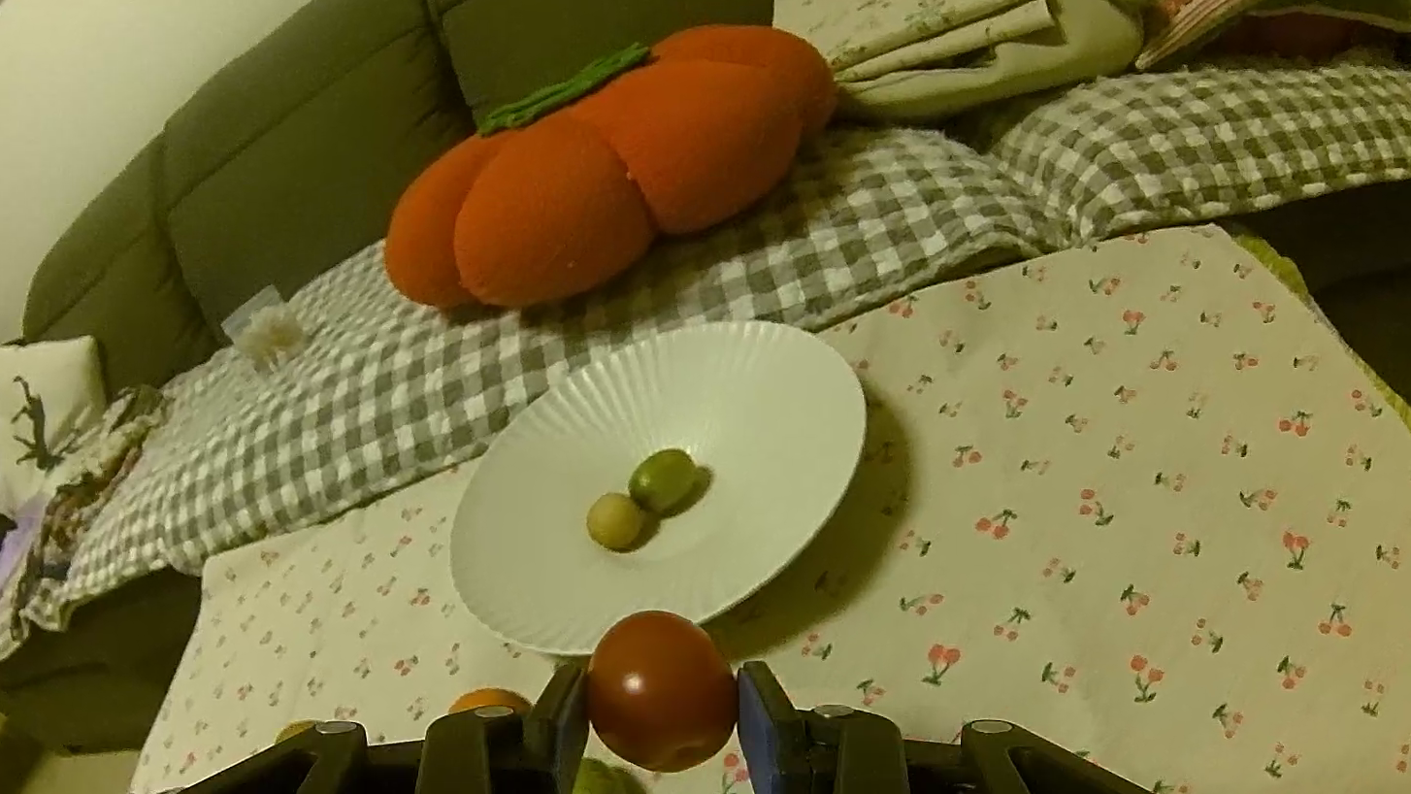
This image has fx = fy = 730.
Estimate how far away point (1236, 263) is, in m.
0.280
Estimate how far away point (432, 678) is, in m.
0.347
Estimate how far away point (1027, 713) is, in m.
0.213
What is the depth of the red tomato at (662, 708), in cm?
14.1
